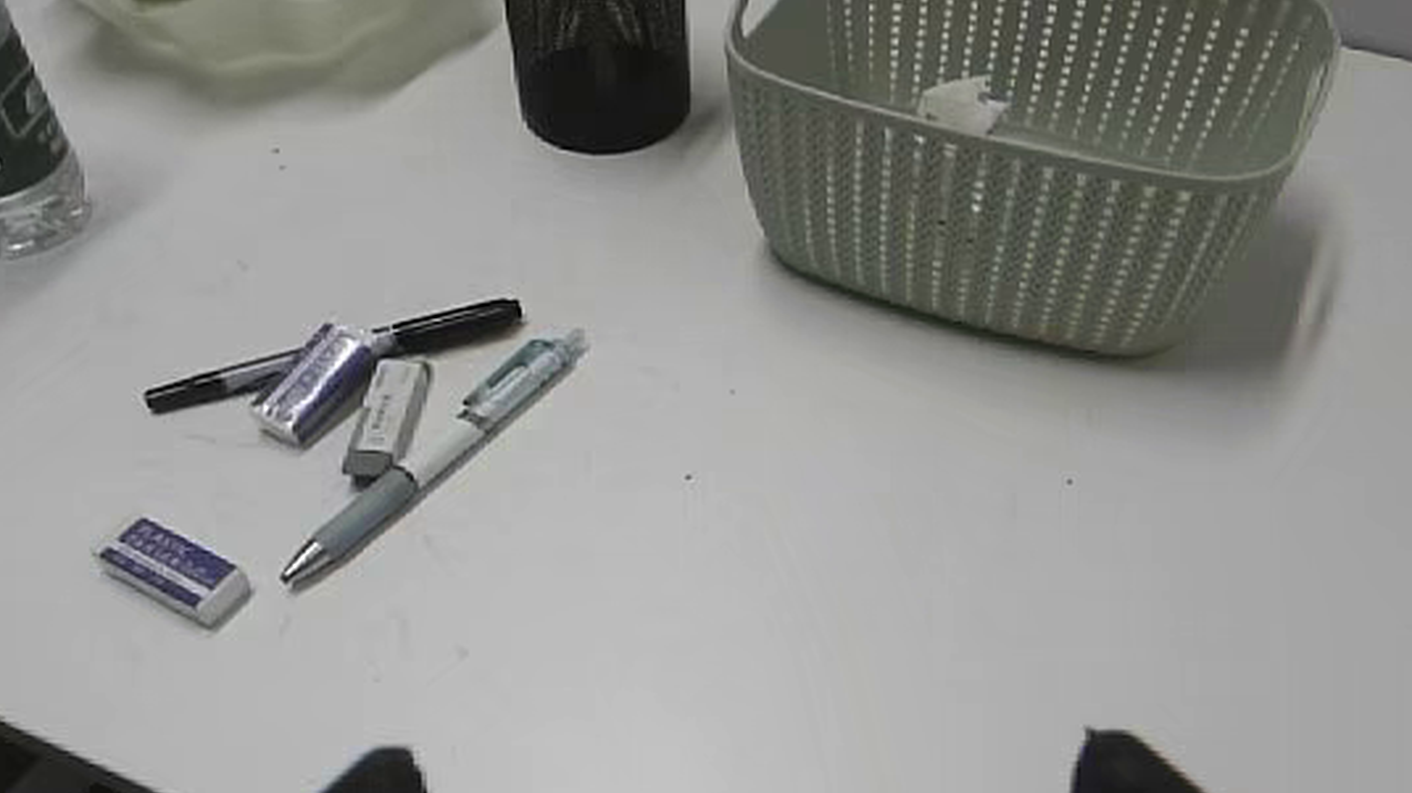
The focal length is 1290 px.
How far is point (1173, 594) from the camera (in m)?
0.417
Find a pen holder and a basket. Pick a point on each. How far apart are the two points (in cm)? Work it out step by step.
Pen holder: pixel (596, 51), depth ≈ 53.7 cm
Basket: pixel (1084, 225), depth ≈ 43.1 cm
Offset across the image ≈ 20.2 cm
Depth offset = 53.7 − 43.1 = 10.6 cm
Straight-line distance = √(offset across the image² + depth offset²) = √(20.2² + 10.6²) = 22.8 cm
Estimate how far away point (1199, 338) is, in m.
0.493
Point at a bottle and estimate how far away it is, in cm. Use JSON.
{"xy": [1, 169], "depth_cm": 49.0}
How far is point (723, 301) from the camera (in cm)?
50.6
